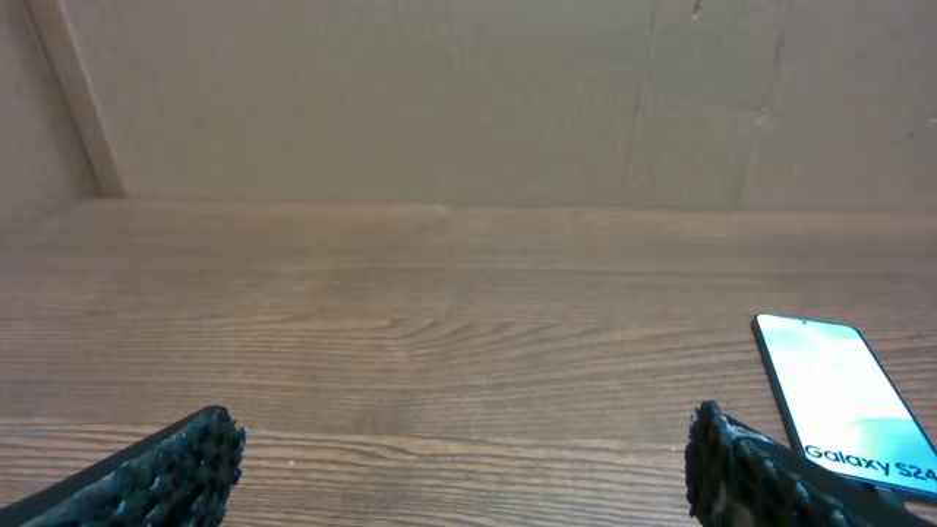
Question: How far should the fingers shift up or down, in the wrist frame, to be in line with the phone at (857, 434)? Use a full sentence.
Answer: The gripper's vertical error to the phone at (857, 434), expressed in its own frame, is 14.9 cm down.

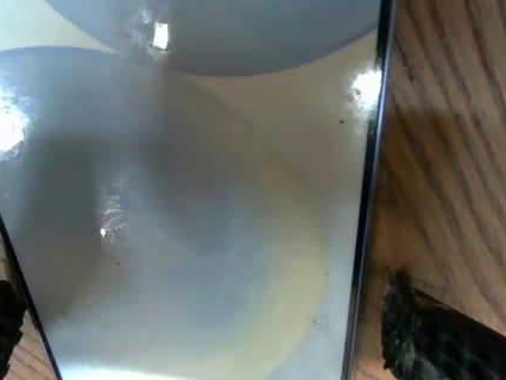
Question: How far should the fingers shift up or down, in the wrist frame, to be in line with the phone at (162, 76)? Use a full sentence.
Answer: The gripper's vertical error to the phone at (162, 76), expressed in its own frame, is 5.6 cm up.

